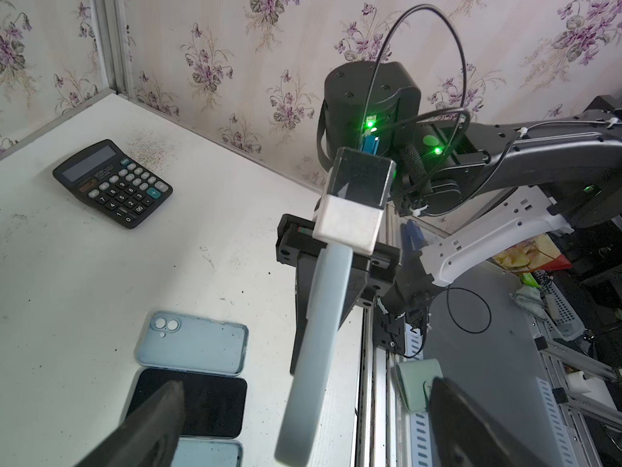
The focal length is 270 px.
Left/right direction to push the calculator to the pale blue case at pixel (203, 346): right.
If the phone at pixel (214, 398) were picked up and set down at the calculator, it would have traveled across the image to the left.
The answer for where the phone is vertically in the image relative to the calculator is down.
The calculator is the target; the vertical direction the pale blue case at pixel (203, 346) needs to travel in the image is up.
